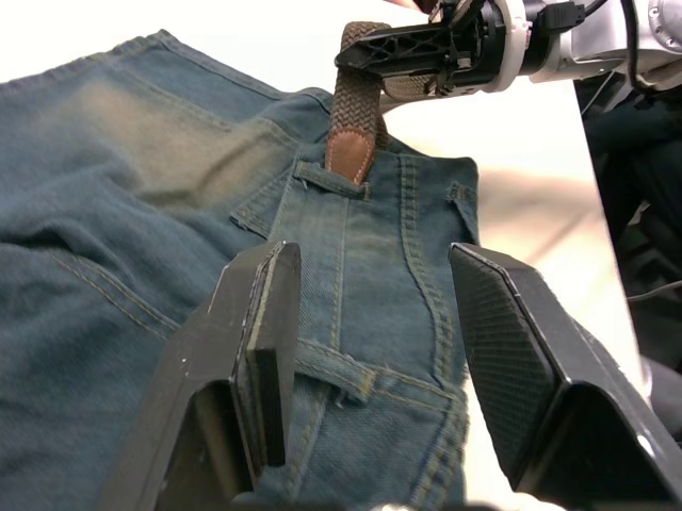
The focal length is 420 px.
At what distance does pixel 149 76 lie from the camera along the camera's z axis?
1.075 feet

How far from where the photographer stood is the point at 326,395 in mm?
169

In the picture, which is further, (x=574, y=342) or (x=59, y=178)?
(x=59, y=178)

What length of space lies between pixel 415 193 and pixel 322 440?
7.14 inches

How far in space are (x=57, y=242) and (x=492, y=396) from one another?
187 mm

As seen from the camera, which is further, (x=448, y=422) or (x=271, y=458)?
(x=448, y=422)

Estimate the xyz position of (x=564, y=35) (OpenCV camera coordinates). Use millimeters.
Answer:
(142, -137, 254)

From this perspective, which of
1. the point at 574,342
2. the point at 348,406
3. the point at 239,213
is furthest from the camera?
the point at 239,213

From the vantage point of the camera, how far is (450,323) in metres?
0.214

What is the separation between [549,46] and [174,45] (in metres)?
0.300

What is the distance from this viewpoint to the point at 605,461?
5.5 centimetres

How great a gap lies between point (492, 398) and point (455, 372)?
12.2 cm

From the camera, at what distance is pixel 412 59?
0.254 m

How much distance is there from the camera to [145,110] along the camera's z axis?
29.6 centimetres

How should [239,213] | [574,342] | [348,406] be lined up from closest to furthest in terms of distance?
[574,342], [348,406], [239,213]

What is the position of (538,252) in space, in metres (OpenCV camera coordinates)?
(0.155, -0.002, 0.316)

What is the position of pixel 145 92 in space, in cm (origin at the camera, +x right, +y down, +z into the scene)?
(-14.1, -12.3, 31.1)

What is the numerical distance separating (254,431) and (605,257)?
348 millimetres

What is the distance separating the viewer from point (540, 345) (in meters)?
0.061

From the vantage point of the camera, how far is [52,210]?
189mm

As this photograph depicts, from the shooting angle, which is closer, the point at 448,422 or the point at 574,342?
the point at 574,342

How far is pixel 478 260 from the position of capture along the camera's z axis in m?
0.083

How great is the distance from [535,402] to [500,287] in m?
0.020
